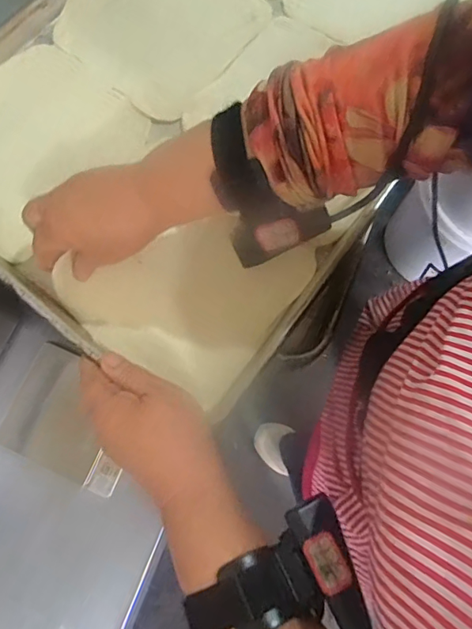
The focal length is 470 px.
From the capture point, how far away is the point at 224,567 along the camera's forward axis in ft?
0.979

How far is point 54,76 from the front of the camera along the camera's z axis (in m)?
0.431

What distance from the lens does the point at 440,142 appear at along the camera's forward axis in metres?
0.252

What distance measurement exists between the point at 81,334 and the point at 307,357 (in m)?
0.181

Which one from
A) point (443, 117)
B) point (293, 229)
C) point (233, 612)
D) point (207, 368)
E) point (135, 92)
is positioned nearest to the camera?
point (443, 117)

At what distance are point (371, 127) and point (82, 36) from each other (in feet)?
1.189

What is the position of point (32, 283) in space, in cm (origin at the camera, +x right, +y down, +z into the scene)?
(-17.2, -2.7, 38.9)

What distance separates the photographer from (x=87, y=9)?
454mm

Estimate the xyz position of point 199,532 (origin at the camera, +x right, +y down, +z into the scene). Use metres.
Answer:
(-0.023, 0.127, 0.308)

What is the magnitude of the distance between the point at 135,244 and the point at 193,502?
0.555 ft

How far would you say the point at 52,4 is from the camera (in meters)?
0.437

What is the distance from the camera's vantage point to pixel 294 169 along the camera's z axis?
27.1 cm

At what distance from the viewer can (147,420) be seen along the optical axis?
317 mm

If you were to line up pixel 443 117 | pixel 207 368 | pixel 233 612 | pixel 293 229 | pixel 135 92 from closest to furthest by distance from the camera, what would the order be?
1. pixel 443 117
2. pixel 233 612
3. pixel 293 229
4. pixel 207 368
5. pixel 135 92

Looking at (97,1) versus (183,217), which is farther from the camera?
(97,1)

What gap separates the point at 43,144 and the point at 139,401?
0.855 ft

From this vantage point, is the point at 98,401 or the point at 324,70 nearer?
the point at 324,70

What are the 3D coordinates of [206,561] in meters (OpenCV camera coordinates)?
(-0.018, 0.138, 0.301)

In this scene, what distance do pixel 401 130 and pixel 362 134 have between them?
20 millimetres

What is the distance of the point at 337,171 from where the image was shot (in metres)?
0.270

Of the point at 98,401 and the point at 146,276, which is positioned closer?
the point at 98,401

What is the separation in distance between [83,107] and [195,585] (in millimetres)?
394

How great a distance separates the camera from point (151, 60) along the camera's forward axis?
44.4cm
